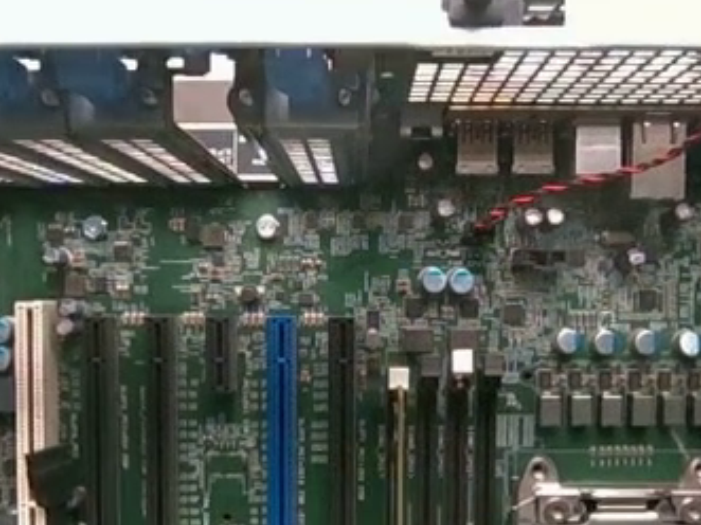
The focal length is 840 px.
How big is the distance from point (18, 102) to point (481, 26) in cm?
9.8

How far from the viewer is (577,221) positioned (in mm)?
286

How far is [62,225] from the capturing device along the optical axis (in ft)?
0.950

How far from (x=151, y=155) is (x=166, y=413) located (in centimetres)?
9.6

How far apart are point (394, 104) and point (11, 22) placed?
0.133m

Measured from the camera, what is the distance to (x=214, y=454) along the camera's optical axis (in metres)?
0.287

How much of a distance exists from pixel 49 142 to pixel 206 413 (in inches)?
4.77

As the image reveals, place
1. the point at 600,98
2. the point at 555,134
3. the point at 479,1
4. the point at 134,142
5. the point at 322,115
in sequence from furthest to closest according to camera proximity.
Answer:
the point at 555,134
the point at 600,98
the point at 134,142
the point at 322,115
the point at 479,1

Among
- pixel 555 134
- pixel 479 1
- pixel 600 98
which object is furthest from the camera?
pixel 555 134

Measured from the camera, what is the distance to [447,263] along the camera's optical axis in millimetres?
287

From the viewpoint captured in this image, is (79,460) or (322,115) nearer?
(322,115)

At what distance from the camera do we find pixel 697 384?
284 millimetres

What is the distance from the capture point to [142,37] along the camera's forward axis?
5.37 inches

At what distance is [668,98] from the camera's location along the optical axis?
0.803 ft

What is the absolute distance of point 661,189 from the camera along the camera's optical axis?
25.7cm

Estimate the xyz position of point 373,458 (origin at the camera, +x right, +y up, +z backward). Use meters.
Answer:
(0.008, -0.068, -0.285)

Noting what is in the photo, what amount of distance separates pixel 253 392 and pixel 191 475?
0.036 meters

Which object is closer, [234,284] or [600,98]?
[600,98]

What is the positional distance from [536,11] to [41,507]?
21.7 centimetres

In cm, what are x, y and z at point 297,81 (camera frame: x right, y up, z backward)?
(-1.1, 3.6, -17.0)

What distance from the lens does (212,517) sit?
286mm

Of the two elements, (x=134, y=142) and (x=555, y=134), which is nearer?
(x=134, y=142)

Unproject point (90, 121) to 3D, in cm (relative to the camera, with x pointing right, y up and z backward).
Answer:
(-5.5, 3.0, -18.0)
